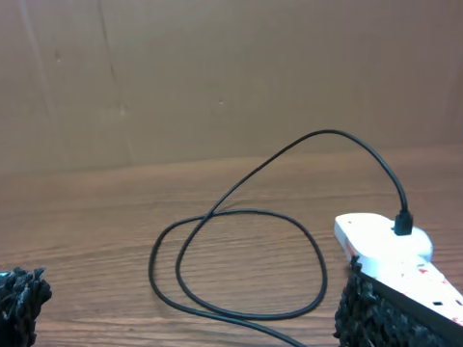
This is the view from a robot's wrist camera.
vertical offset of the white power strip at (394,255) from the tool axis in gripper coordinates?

Move the gripper 111 millimeters down.

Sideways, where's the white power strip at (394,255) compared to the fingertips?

Just about 178 millimeters to the right.

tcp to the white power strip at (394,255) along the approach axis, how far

Around 150 millimeters to go.

